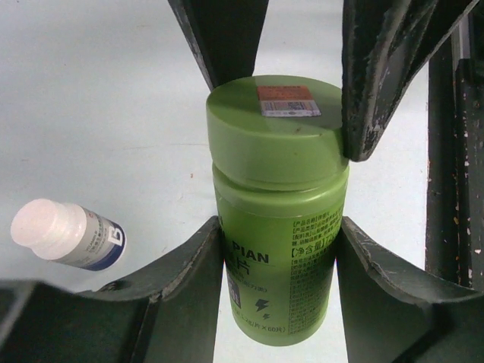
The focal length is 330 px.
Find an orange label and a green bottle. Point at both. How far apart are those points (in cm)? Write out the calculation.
Orange label: pixel (270, 93), depth ≈ 11.1 cm
Green bottle: pixel (279, 167), depth ≈ 9.4 cm
Gap in the image plane ≈ 2.6 cm
Depth gap = 11.1 - 9.4 = 1.7 cm
Total distance = sqrt(gap in the image plane^2 + depth gap^2) = sqrt(2.6^2 + 1.7^2) = 3.1 cm
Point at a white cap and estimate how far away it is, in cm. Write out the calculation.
Location: (40, 221)
Edge pixels: (14, 217), (67, 231)
Span in the image = sqrt((67 - 14)^2 + (231 - 217)^2) = 55 px
Real span ≈ 4.2 cm
Distance from the camera = focal length * real span / span in the image = 330 * 4.2 / 55 = 25.2 cm
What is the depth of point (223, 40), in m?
0.11
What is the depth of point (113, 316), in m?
0.05
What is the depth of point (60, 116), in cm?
41.9
